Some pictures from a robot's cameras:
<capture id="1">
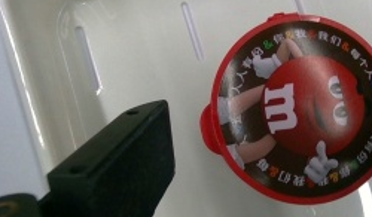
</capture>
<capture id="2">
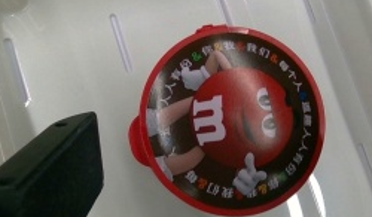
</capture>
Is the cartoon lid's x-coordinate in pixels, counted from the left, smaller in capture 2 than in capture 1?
yes
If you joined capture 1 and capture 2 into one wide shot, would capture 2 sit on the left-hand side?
no
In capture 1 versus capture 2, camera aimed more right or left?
left
